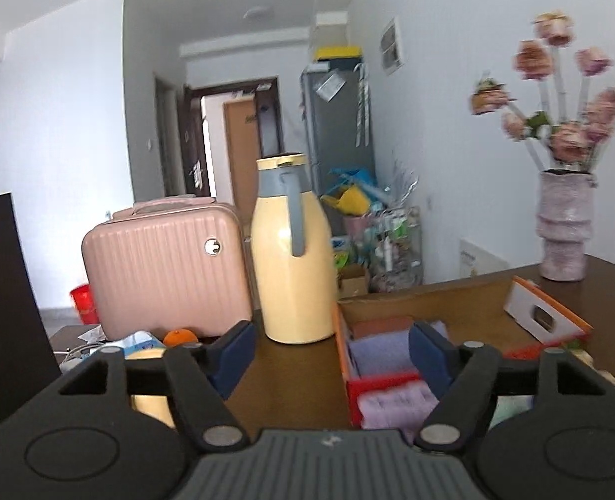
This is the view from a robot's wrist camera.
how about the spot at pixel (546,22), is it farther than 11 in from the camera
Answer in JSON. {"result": true}
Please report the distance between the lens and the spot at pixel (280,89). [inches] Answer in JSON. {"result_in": 175.5}
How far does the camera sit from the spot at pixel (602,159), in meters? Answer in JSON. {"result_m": 0.705}
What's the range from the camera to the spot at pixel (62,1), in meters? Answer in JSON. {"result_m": 2.054}
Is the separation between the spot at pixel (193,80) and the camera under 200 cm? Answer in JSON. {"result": false}
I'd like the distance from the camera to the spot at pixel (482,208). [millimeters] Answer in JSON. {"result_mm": 1445}
